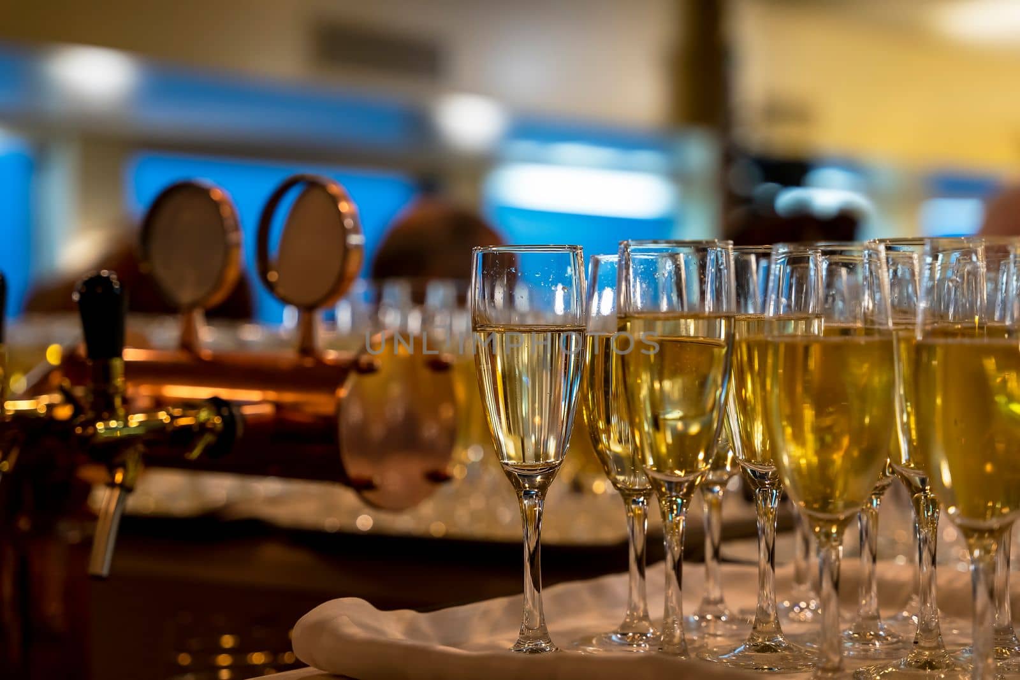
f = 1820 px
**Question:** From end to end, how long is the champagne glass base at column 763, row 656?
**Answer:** about 5.8 centimeters

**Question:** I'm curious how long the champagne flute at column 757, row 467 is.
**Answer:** about 22.0 centimeters

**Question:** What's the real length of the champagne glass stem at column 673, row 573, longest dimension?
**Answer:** about 8.0 centimeters

